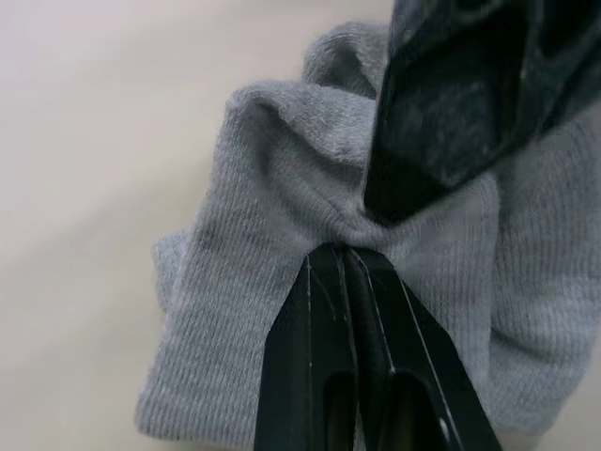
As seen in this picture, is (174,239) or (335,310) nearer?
(335,310)

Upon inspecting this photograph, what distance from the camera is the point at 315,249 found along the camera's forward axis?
83 mm

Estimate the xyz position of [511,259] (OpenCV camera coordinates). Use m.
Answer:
(0.046, 0.008, 0.080)

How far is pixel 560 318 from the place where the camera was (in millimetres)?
75

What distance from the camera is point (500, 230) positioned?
0.08 metres

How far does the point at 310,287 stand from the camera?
0.07 m

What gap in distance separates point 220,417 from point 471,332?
55 millimetres

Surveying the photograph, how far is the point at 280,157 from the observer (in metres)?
0.09

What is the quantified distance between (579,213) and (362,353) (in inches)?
2.07

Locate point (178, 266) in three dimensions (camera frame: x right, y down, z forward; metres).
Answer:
(-0.029, 0.010, 0.088)

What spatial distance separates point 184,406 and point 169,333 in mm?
16

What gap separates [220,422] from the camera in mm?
76

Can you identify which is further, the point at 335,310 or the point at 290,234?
the point at 290,234

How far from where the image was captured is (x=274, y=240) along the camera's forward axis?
0.293ft

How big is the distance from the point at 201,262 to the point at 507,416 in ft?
0.24

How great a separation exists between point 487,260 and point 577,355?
25mm

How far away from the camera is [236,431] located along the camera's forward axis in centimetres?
7.4

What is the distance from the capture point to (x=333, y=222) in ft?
0.30

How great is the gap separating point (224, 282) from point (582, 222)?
0.08 m

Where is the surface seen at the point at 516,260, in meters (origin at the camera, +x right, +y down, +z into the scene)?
(0.047, 0.008, 0.080)
